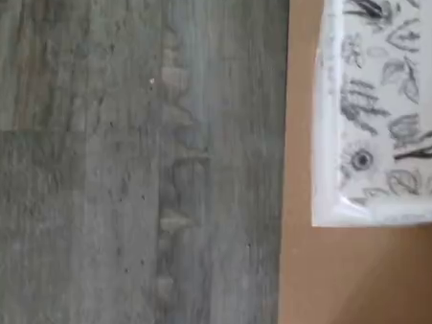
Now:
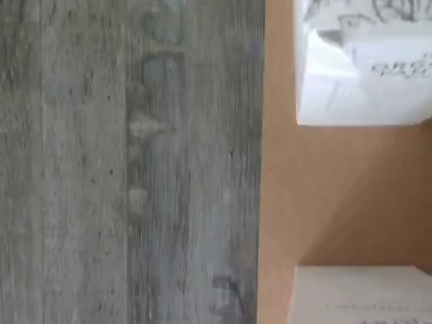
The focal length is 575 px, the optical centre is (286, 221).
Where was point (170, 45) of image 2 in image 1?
[198, 152]
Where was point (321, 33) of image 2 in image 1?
[350, 198]
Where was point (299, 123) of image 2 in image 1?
[314, 225]
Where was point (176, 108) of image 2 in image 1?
[202, 206]
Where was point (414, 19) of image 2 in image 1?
[417, 193]
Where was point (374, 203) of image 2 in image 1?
[379, 295]
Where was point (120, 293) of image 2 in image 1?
out of view
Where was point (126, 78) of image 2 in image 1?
[159, 179]
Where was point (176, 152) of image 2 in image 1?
[201, 245]
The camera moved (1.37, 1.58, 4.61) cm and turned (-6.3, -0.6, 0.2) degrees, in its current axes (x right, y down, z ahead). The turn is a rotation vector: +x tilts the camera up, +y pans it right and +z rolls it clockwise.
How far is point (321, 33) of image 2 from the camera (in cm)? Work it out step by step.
Same point in image 1: (350, 198)
Lens distortion: small
With the camera's turn undone = (350, 198) rotated by (6.3, 0.6, -0.2) degrees = (357, 134)
Disparity in y = 134 - 33 = 101 px
Pixels from centre = 134 - 221 = -87 px
Depth = (focal length * move down - pixels from centre * move ahead) / disparity = (575 * 1.58 - (-87) * 4.61) / 101 = (908.5 - (-401.07)) / 101 = 1309.57 / 101 = 13.0 cm
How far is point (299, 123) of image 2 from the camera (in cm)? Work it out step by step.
Same point in image 1: (314, 225)
Lens distortion: small
With the camera's turn undone = (314, 225) rotated by (6.3, 0.6, -0.2) degrees = (320, 161)
Disparity in y = 161 - 123 = 38 px
Pixels from centre = 161 - 221 = -60 px
Depth = (focal length * move down - pixels from centre * move ahead) / disparity = (575 * 1.58 - (-60) * 4.61) / 38 = (908.5 - (-276.6)) / 38 = 1185.1 / 38 = 31.2 cm
